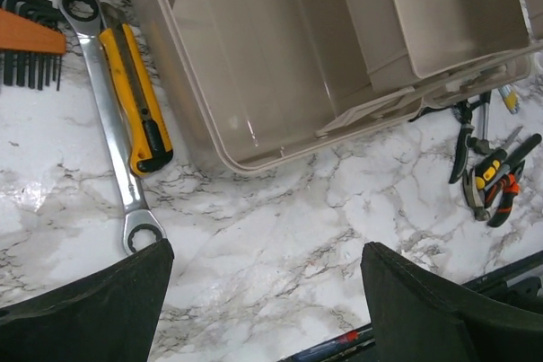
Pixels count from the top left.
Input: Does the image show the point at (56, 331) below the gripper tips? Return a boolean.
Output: true
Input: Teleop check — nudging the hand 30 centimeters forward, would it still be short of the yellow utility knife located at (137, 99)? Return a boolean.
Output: false
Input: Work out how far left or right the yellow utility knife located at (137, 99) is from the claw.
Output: left: 11.8 centimeters
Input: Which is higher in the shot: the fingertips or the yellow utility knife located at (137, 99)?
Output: the yellow utility knife located at (137, 99)
